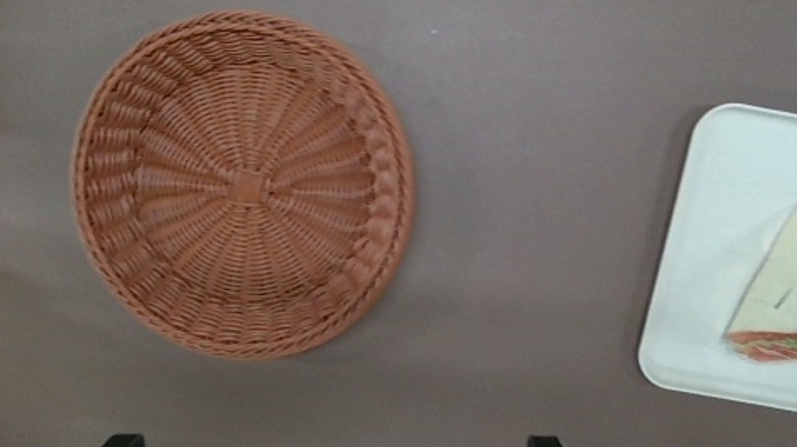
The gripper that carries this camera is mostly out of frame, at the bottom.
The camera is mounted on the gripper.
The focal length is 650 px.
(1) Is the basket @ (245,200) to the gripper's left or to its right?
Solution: Left.
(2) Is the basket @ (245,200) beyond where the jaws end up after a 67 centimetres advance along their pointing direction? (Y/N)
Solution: N.
